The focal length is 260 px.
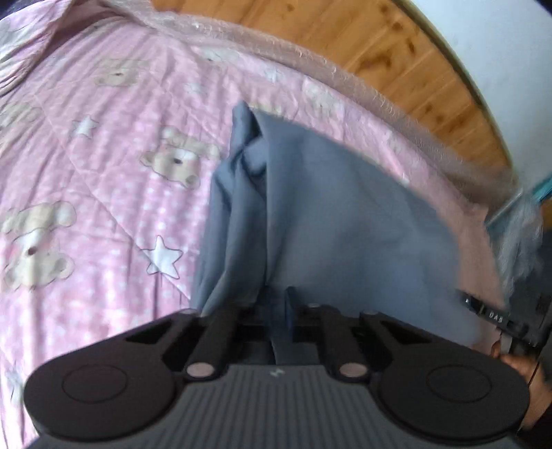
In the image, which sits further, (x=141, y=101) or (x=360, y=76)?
(x=360, y=76)

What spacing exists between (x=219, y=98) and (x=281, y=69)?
12.5cm

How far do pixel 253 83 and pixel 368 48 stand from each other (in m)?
0.200

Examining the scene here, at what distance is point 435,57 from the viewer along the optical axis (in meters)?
0.289

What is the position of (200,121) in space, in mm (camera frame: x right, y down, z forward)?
(-72, -103, 216)

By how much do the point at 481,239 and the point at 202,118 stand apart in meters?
0.732

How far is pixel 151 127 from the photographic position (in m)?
0.188

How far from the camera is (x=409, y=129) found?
1.384 ft

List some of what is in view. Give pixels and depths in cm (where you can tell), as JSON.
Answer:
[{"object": "wooden wall", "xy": [397, 45], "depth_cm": 28.6}, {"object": "pink bedsheet", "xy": [104, 155], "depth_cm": 15.7}, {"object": "grey cloth", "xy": [338, 214]}]

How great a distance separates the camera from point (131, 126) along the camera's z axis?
0.178 metres

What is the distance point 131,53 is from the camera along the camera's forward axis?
186 millimetres

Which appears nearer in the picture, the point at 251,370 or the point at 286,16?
the point at 251,370

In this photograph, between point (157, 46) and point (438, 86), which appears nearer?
point (157, 46)

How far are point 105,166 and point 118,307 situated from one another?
0.104 meters

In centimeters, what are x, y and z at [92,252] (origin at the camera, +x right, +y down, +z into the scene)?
(-11.5, 1.3, 12.9)

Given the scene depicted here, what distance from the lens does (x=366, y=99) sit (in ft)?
1.226

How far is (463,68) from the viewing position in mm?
295

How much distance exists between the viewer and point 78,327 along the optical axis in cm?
10.4
